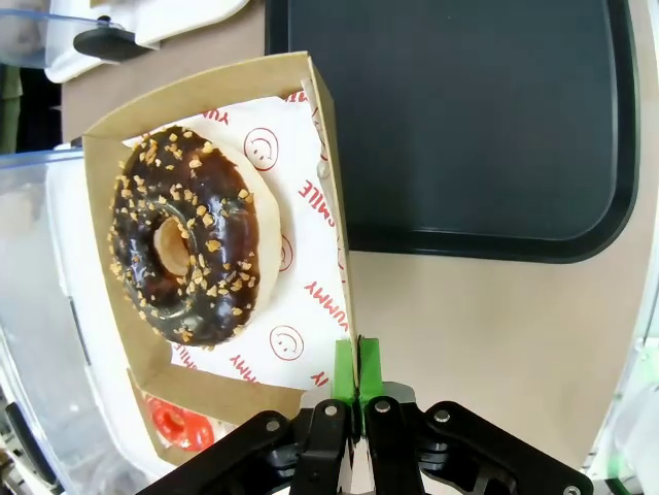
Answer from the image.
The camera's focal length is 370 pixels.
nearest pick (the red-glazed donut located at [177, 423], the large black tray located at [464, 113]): The large black tray.
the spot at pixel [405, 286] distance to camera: 27.2cm.
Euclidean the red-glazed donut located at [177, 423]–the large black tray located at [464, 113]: 39.5cm.
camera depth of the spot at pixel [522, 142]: 21.9cm.
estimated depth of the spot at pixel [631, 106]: 18.1cm.
